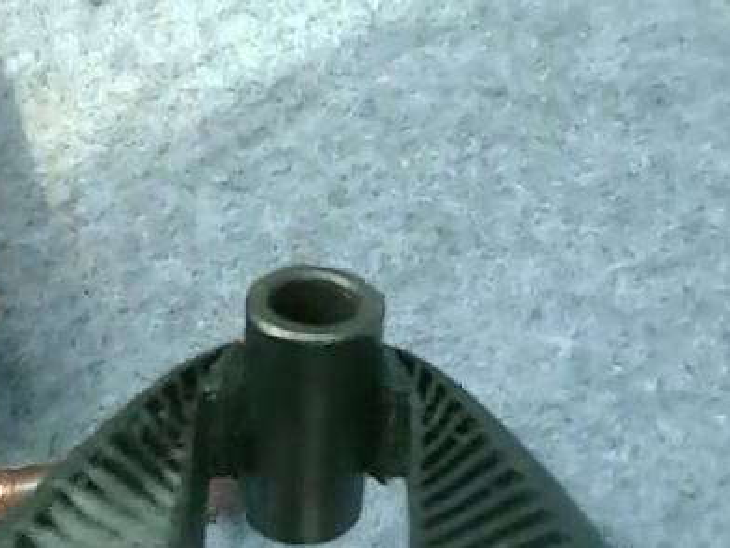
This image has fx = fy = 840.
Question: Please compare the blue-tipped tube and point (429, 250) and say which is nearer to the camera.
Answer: Can't see any blue-tipped tube

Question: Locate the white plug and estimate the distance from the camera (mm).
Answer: Can't see any white plug

